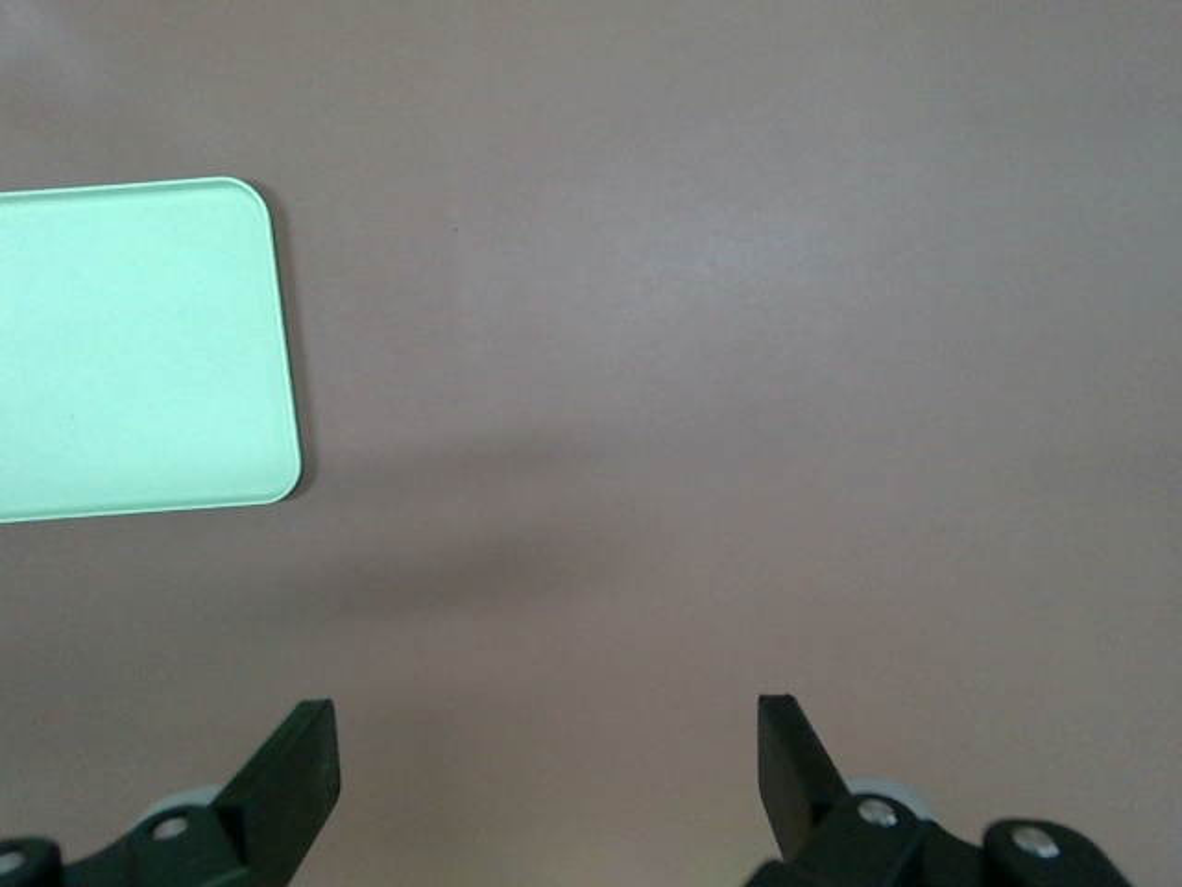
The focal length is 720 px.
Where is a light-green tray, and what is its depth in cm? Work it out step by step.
Pixel: (144, 377)
Edges: (129, 185), (152, 510)
Size in the image = √((152 − 129)² + (510 − 185)²) = 326 px
True size ≈ 26.7 cm
Distance from the camera = focal length × true size ÷ size in the image = 720 × 26.7 ÷ 326 = 59.0 cm
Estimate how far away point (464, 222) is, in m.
0.57
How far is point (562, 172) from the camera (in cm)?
56.7
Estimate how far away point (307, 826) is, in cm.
13.4
